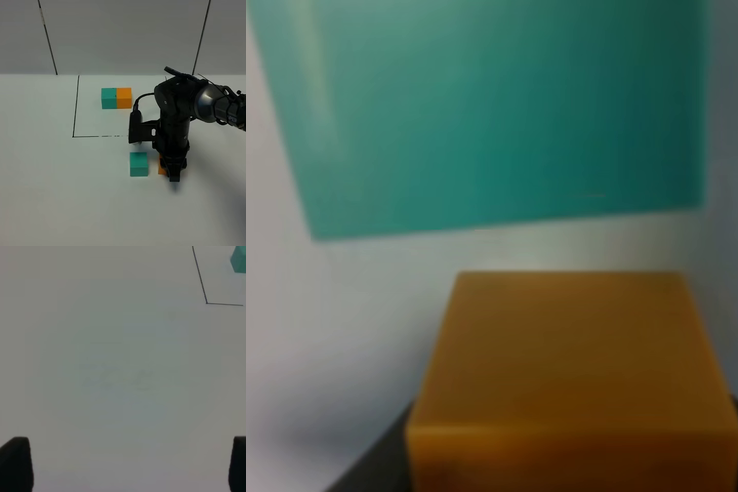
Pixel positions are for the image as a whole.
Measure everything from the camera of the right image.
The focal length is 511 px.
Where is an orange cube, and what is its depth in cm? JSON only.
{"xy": [570, 378], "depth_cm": 8.5}
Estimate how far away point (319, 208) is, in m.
0.109
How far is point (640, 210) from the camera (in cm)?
11.1
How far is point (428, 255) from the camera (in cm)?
11.4
